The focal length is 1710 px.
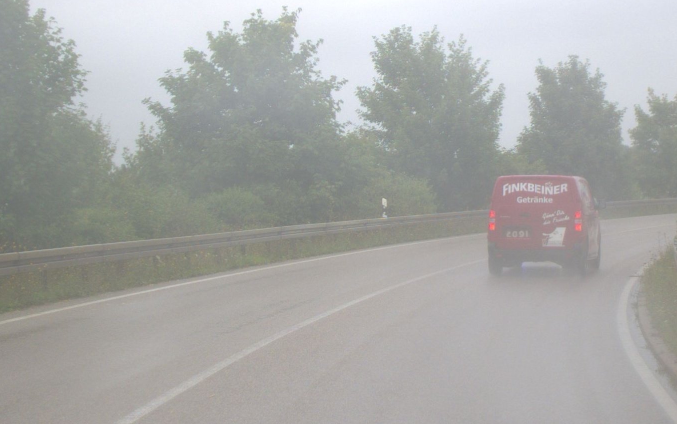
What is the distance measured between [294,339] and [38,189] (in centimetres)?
1383

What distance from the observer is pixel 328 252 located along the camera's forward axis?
135ft

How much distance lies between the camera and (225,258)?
1391 inches

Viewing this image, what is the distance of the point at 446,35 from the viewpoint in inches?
2637

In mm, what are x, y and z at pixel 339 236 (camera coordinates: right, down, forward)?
(29, 633, 44969)

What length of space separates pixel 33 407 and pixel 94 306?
35.3ft

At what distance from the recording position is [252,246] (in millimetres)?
37587

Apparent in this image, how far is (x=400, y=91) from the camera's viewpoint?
69.5 metres

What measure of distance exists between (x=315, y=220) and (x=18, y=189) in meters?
17.8

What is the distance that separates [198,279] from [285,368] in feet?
48.3

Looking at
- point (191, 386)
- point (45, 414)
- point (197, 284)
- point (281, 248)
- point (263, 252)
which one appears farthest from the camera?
point (281, 248)

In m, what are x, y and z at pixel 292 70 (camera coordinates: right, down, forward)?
(-1.38, -4.18, 51.12)

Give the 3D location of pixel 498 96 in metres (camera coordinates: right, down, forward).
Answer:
(6.42, -4.58, 68.83)

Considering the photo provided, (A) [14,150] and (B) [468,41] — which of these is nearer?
(A) [14,150]

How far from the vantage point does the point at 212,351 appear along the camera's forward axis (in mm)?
16851

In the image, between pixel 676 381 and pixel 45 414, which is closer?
pixel 45 414

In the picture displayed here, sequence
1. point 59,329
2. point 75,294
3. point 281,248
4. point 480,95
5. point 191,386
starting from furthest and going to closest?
point 480,95, point 281,248, point 75,294, point 59,329, point 191,386

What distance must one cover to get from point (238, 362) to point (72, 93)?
1755cm

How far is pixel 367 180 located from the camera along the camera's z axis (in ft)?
165

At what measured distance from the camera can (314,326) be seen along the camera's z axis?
1987 cm

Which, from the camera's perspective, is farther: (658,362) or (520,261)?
(520,261)

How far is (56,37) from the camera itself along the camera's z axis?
105ft

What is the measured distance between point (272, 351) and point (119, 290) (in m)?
10.5
